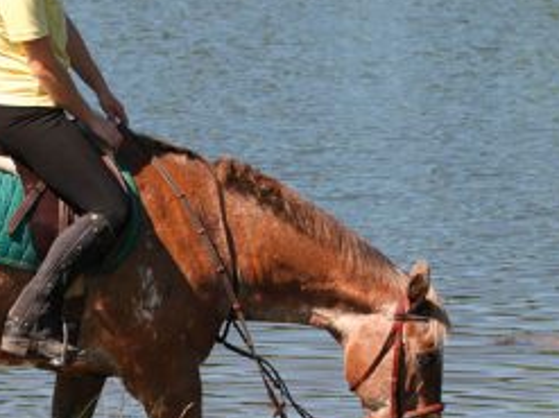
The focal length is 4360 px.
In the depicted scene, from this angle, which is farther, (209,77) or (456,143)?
(209,77)

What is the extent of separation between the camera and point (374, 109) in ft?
118

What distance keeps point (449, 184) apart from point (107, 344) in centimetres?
1422

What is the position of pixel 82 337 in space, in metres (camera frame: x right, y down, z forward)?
(-0.72, 0.47, 15.94)

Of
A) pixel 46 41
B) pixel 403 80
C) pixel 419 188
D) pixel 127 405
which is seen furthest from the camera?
pixel 403 80

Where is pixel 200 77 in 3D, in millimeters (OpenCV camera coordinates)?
(-709, -1175, 38985)

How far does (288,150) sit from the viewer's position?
32.5 m

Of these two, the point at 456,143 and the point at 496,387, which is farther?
the point at 456,143

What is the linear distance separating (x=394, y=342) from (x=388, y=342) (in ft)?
0.08

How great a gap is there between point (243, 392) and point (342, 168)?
34.8ft

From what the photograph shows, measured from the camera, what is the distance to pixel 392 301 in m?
16.7

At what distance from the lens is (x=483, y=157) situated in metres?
32.1

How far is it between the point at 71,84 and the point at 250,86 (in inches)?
901

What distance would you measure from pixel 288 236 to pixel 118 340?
2.93ft

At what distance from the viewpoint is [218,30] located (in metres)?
44.9

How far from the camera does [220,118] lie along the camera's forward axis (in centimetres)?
3513

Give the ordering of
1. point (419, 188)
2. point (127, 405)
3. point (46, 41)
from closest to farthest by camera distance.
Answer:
point (46, 41) → point (127, 405) → point (419, 188)

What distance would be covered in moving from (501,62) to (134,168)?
25048 mm

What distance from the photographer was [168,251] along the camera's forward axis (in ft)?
52.4

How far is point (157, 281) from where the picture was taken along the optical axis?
15.9 m

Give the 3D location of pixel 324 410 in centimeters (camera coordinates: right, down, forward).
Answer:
(21, 92, 1994)

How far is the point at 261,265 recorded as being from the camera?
16.3 meters

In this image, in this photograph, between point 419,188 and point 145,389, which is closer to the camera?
point 145,389
